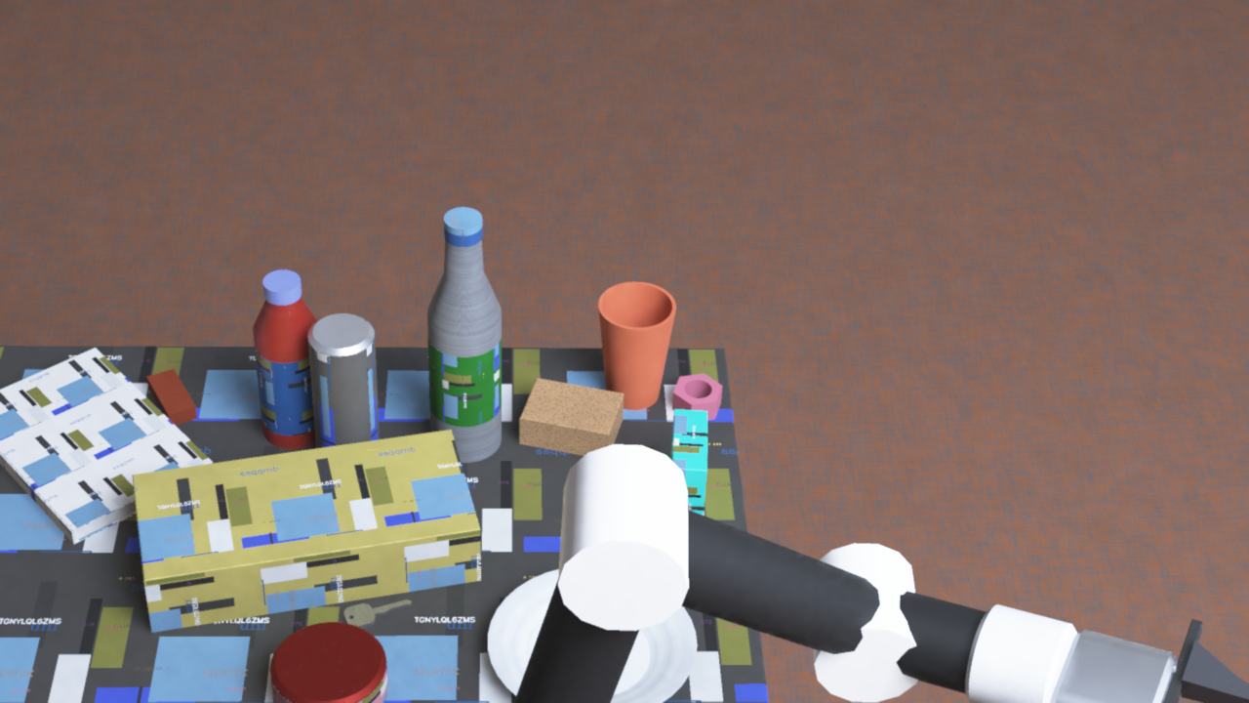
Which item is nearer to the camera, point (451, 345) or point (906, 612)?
point (906, 612)

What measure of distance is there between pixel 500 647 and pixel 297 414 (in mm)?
295

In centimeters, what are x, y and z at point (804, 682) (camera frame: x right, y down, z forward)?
(20.8, 38.3, 237.7)

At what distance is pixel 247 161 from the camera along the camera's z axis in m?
3.15

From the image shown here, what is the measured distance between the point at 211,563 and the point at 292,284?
24.2 centimetres

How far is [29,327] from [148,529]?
1336 millimetres

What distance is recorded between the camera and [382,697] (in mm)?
1515

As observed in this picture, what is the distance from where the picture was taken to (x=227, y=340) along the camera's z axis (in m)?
2.82

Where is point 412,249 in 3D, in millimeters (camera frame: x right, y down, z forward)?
(-309, -148, 2993)

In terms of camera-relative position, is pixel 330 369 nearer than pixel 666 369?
Yes

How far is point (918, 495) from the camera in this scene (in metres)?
2.63

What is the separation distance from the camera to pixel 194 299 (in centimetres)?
288.4

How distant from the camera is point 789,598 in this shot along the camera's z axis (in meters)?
1.09

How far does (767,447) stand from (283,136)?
99.9cm

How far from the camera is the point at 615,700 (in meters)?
1.52

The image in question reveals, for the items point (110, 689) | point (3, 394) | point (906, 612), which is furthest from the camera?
point (3, 394)

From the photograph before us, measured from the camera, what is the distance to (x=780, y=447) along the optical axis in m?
2.69
